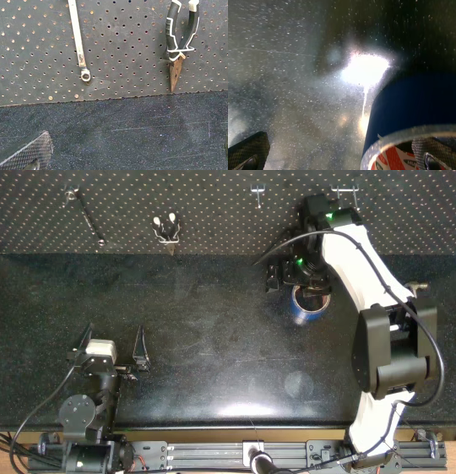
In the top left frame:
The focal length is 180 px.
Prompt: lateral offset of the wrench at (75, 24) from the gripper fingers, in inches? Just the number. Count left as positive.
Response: +4.5

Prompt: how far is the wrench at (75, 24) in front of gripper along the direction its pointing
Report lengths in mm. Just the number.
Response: 235

